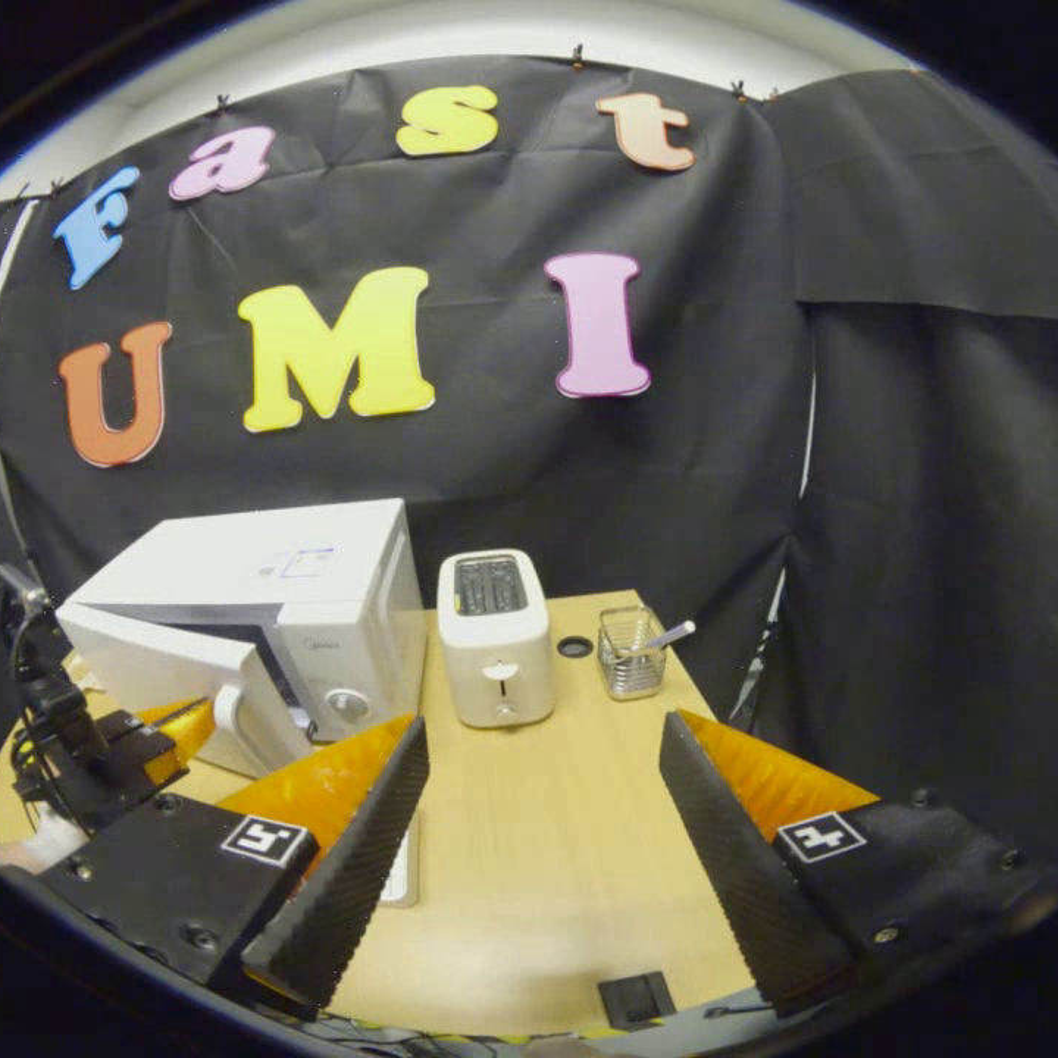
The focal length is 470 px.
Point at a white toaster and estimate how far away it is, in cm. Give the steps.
Position in the image: (492, 639)
Opposite edges: (442, 643), (548, 634)
Size in the image = √((548 - 442)² + (643 - 634)²) = 106 px
True size ≈ 11.9 cm
Depth = focal length · true size / size in the image = 470 · 11.9 / 106 = 52.8 cm
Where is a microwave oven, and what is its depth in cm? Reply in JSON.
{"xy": [272, 566], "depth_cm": 46.8}
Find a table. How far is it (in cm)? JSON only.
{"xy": [534, 866], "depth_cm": 34.8}
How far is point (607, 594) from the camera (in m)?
0.881
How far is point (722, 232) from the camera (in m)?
0.664
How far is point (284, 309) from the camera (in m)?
0.672
